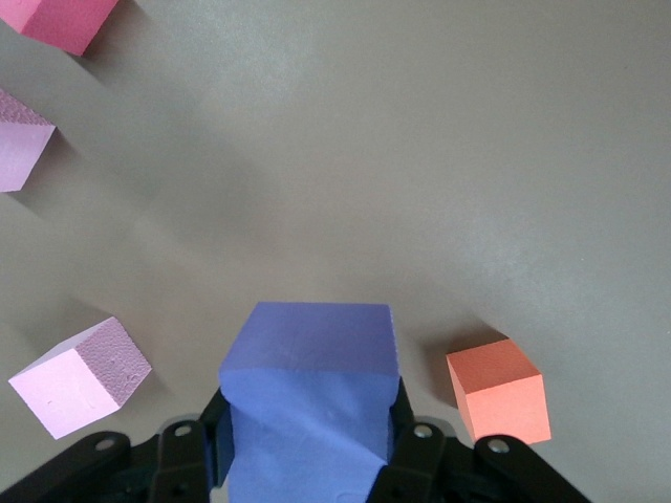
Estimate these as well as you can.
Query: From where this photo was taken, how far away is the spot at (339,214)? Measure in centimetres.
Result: About 33.5cm.
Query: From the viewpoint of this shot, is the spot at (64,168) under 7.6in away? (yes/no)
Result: No.
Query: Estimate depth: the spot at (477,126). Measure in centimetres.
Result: About 31.9cm.
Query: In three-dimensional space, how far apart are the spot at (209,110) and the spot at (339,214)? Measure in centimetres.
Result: About 12.9cm.
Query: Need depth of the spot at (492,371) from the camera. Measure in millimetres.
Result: About 329mm.
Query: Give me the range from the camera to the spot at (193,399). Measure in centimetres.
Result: About 37.9cm.
